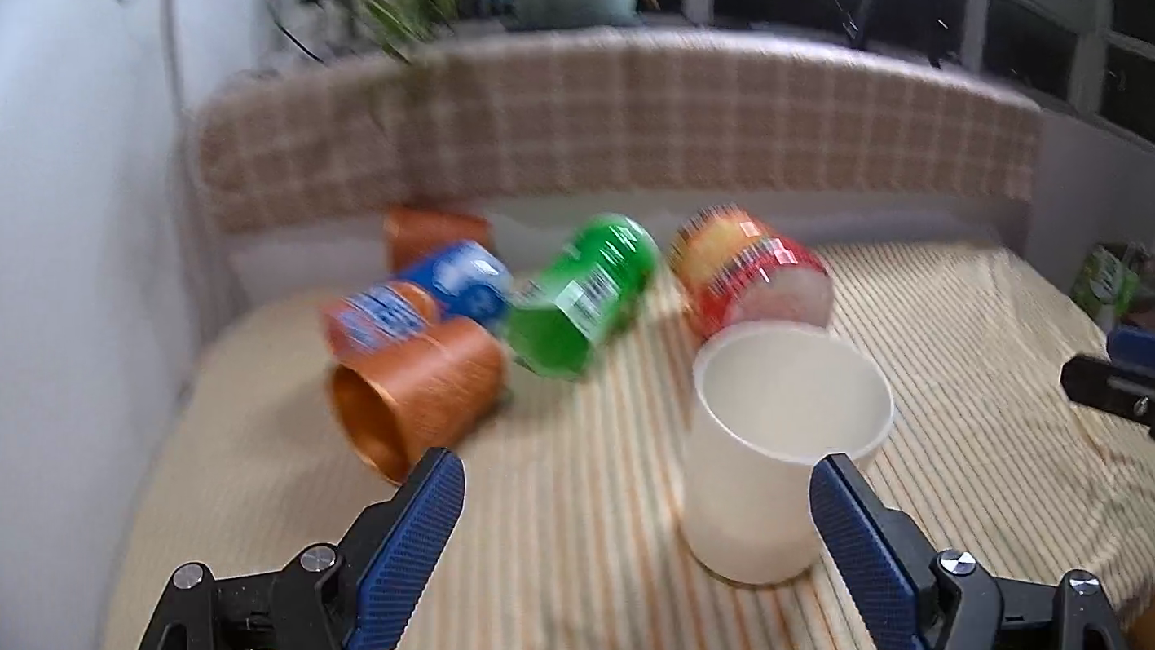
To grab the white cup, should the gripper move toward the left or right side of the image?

right

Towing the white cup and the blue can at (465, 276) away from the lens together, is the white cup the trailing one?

yes

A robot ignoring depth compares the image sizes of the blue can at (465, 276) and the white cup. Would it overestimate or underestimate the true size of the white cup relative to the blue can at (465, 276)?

overestimate

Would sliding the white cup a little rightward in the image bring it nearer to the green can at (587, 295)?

no

